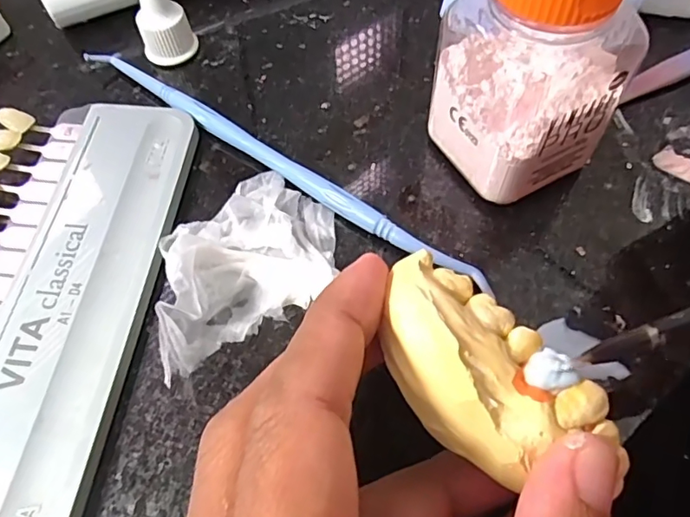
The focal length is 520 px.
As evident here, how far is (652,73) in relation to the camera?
0.602 ft

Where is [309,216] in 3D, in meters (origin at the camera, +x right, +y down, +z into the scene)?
(-0.011, -0.013, 0.162)

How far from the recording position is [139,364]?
14.1 centimetres

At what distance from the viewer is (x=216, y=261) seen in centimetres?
15.0

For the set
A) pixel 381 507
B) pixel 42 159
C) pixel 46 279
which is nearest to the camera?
pixel 381 507

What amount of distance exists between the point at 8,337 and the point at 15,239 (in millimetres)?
34

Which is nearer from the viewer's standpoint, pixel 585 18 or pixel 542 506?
pixel 542 506

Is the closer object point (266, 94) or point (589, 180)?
point (589, 180)

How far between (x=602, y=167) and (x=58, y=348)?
0.168 m

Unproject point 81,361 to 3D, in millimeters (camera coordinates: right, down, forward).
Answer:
(-68, 27, 137)

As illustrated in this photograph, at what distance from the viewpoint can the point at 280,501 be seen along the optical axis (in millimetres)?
71

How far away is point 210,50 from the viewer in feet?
0.664

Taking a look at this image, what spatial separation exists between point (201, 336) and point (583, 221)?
11.7 centimetres

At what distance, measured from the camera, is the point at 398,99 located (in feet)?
0.609

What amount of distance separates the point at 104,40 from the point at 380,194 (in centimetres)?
13.2

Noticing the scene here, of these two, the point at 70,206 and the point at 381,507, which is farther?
the point at 70,206

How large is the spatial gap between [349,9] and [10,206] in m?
0.143

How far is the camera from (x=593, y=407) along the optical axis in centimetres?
9.9

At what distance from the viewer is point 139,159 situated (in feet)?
0.554

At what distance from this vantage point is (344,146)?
0.176 meters

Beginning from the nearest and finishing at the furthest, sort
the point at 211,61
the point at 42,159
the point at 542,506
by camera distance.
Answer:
the point at 542,506, the point at 42,159, the point at 211,61

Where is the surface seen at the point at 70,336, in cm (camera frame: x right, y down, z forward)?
(-7.3, 2.1, 13.9)

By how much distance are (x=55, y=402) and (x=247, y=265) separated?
0.059m
